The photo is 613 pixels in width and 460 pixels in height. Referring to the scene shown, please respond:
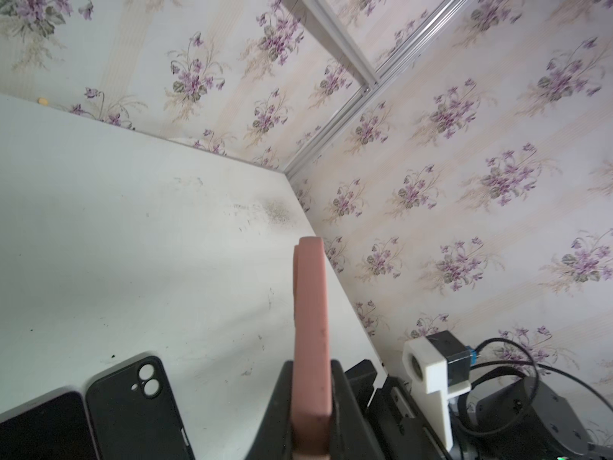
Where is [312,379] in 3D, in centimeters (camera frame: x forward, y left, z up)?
(7.3, -0.2, -3.9)

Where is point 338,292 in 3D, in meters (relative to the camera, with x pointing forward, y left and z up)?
(0.740, -0.092, -0.167)

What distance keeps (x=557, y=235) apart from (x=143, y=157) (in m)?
0.90

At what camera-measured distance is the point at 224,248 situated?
51.8 centimetres

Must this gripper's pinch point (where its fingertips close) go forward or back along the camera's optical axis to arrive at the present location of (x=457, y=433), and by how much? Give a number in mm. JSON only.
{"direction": "forward", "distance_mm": 160}

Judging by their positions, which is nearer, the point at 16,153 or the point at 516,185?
the point at 16,153

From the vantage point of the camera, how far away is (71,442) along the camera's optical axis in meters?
0.25

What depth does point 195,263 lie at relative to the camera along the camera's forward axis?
453mm

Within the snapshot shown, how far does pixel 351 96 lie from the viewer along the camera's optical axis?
2.657ft

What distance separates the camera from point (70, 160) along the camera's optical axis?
15.61 inches

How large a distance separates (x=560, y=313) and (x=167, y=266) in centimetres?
82.0

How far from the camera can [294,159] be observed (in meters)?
0.93

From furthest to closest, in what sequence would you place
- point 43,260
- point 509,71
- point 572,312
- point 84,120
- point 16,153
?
point 509,71 → point 572,312 → point 84,120 → point 16,153 → point 43,260

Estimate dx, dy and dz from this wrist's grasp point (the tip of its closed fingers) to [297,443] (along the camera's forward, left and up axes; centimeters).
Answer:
(-2.9, 0.5, -0.2)

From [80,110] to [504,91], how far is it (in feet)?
3.02

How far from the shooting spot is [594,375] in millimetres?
541

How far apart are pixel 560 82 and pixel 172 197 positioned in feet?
2.87

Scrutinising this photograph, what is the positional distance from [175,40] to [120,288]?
1.365 feet

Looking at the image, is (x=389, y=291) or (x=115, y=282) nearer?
(x=115, y=282)

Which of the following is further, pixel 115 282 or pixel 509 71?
pixel 509 71

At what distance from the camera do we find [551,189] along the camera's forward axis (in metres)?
0.58

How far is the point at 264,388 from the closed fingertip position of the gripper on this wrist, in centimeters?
38.4

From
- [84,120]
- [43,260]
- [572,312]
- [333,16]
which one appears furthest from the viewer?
[572,312]

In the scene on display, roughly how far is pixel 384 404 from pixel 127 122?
642mm

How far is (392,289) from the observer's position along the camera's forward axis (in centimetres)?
78.0

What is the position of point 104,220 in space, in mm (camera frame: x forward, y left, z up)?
(384, 294, 13)

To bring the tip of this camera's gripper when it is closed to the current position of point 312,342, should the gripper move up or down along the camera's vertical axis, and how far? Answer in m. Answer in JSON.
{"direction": "up", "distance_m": 0.017}
